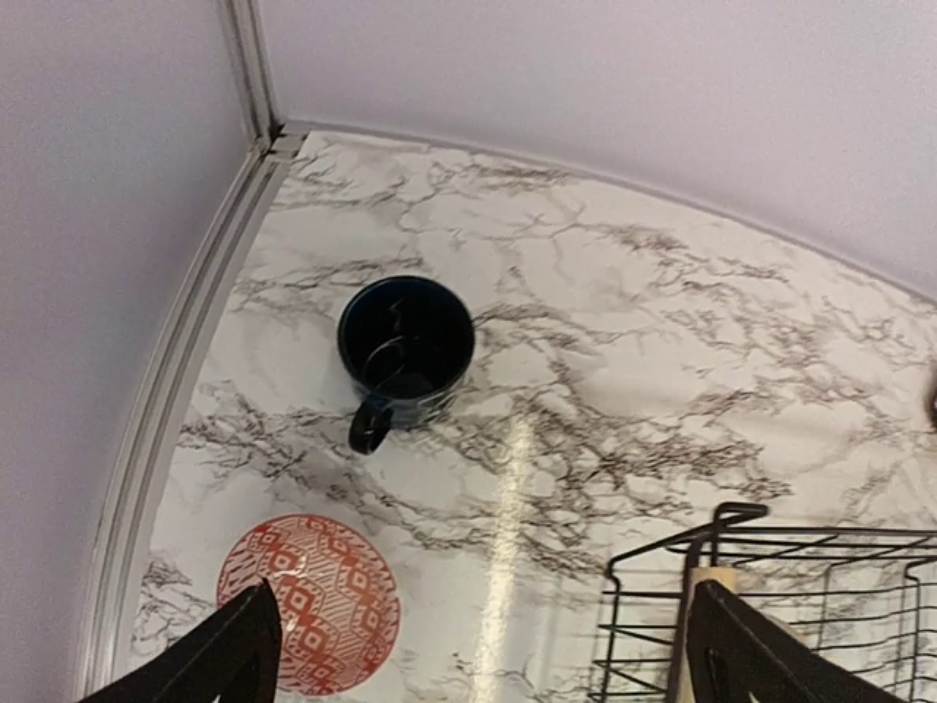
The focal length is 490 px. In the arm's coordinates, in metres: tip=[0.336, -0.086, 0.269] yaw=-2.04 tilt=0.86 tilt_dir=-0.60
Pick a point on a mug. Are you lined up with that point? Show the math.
Mug: pixel (404, 328)
Where the gripper would land if lowered straight down: (430, 583)
Offset right in the picture ≈ -0.024 m
Offset up in the picture ≈ 0.181 m
Picture right, in the arm's axes = (cos(yaw), sin(yaw)) = (cos(-2.04), sin(-2.04)) = (-0.452, -0.892)
Picture up, in the arm's axes = (-sin(yaw), cos(yaw)) = (0.892, -0.452)
Move = offset right × picture right + offset up × picture up = -0.024 × (-0.452, -0.892) + 0.181 × (0.892, -0.452) = (0.172, -0.060) m
Goal = tip + move = (0.336, -0.086) + (0.172, -0.060) = (0.508, -0.146) m
Distance to move = √(0.172² + (-0.060)²) = 0.182 m
Lined up (within 0.02 m)? 0.182 ≥ 0.02, so no
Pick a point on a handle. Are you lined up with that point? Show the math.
Handle: pixel (369, 431)
Where the gripper would land if lowered straight down: (430, 583)
Offset right in the picture ≈ -0.042 m
Offset up in the picture ≈ 0.094 m
Picture right, in the arm's axes = (cos(yaw), sin(yaw)) = (cos(-2.04), sin(-2.04)) = (-0.452, -0.892)
Picture up, in the arm's axes = (-sin(yaw), cos(yaw)) = (0.892, -0.452)
Move = offset right × picture right + offset up × picture up = -0.042 × (-0.452, -0.892) + 0.094 × (0.892, -0.452) = (0.103, -0.005) m
Goal = tip + move = (0.336, -0.086) + (0.103, -0.005) = (0.439, -0.091) m
Distance to move = √(0.103² + (-0.005)²) = 0.103 m
Lined up (within 0.02 m)? 0.103 ≥ 0.02, so no
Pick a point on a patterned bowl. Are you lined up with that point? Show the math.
Patterned bowl: pixel (333, 585)
Where the gripper would land if lowered straight down: (430, 583)
Offset right in the picture ≈ -0.065 m
Offset up in the picture ≈ -0.003 m
Picture right, in the arm's axes = (cos(yaw), sin(yaw)) = (cos(-2.04), sin(-2.04)) = (-0.452, -0.892)
Picture up, in the arm's axes = (-sin(yaw), cos(yaw)) = (0.892, -0.452)
Move = offset right × picture right + offset up × picture up = -0.065 × (-0.452, -0.892) + (-0.003) × (0.892, -0.452) = (0.027, 0.059) m
Goal = tip + move = (0.336, -0.086) + (0.027, 0.059) = (0.363, -0.027) m
Distance to move = √(0.027² + 0.059²) = 0.065 m
Lined up (within 0.02 m)? 0.065 ≥ 0.02, so no
